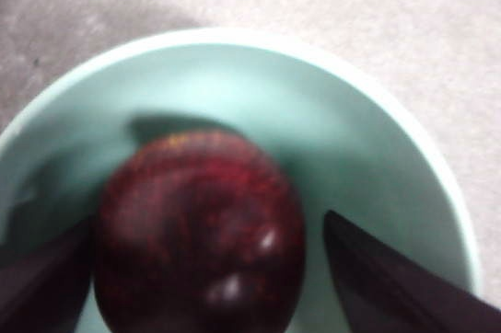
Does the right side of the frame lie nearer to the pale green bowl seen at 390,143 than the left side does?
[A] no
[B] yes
B
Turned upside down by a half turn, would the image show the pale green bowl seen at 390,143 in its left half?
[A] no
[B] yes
B
